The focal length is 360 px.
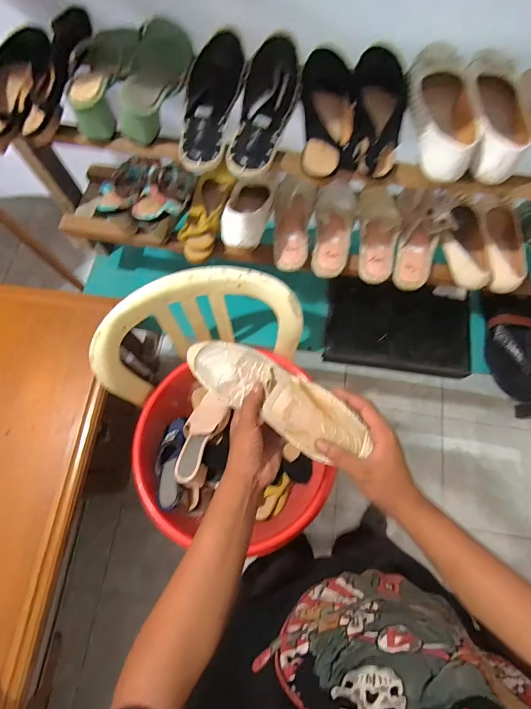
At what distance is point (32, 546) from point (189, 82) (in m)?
0.826

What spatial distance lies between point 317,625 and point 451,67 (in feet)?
2.502

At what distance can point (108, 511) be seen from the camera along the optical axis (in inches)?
51.50

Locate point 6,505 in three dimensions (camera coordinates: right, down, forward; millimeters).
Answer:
(-469, 274, 648)

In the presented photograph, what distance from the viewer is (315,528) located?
51.34 inches

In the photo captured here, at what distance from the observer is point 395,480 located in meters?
0.414

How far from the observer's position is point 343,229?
735 mm

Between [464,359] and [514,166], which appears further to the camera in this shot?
[464,359]

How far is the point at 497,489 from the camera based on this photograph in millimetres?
1316

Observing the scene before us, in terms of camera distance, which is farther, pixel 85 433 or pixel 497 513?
pixel 497 513

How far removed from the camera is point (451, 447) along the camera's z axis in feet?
4.546

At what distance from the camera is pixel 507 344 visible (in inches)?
33.16

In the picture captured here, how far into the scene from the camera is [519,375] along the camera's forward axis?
0.867 metres

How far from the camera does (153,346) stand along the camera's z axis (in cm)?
133.5

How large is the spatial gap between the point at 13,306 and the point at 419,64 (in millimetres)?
884

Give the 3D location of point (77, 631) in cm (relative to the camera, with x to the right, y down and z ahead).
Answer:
(-64.8, 95.4, 123.5)

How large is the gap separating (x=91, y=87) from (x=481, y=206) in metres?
0.723

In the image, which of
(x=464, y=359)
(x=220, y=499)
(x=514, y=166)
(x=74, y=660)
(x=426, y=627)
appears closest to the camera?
(x=426, y=627)

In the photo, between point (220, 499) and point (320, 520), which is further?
point (320, 520)

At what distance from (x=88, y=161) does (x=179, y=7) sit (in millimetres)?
418

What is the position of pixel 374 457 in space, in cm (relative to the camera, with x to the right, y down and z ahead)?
(13.0, 12.3, 42.7)

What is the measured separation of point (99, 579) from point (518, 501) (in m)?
1.537

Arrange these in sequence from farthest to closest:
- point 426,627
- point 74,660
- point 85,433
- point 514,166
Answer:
point 74,660 → point 85,433 → point 514,166 → point 426,627
